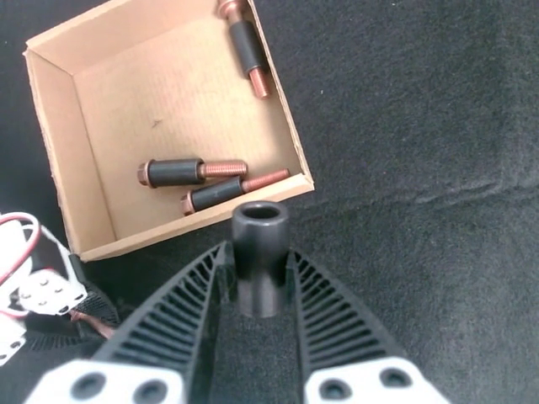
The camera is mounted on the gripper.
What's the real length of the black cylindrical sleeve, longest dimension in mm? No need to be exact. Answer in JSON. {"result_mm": 40}
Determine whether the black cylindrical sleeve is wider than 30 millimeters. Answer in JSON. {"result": false}
